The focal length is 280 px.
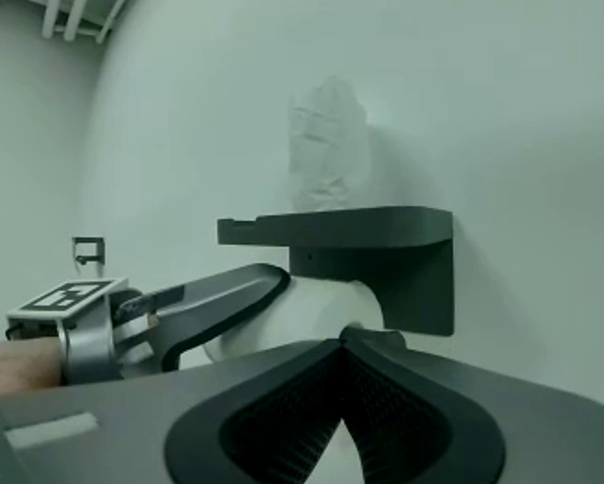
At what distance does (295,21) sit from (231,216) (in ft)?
0.881

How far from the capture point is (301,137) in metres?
0.192

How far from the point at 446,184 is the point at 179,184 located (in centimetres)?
44.5

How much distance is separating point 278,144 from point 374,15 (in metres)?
0.174

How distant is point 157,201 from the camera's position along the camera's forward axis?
1.813 ft

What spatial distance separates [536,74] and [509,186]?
8.8 cm

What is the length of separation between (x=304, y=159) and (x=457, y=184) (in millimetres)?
115

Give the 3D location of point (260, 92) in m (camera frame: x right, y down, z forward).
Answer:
(-0.059, -0.191, 0.331)

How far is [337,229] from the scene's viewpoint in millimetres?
147

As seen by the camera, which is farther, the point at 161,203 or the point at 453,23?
the point at 161,203

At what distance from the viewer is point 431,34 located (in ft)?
0.593

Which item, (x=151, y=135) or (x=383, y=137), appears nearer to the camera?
(x=383, y=137)

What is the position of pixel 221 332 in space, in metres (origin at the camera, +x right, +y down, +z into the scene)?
(-0.049, 0.054, 0.166)

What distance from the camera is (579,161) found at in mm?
121

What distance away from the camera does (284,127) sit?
0.301 metres

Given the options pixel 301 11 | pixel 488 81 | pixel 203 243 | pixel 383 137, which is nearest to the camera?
pixel 488 81

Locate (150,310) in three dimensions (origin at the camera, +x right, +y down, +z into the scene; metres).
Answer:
(-0.097, 0.044, 0.171)

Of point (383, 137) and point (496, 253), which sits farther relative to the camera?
point (383, 137)

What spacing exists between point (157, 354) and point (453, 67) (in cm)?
28.8

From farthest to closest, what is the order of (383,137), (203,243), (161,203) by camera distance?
1. (161,203)
2. (203,243)
3. (383,137)

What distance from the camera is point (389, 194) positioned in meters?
0.219

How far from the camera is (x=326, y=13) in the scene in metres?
0.257

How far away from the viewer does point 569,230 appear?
129 millimetres
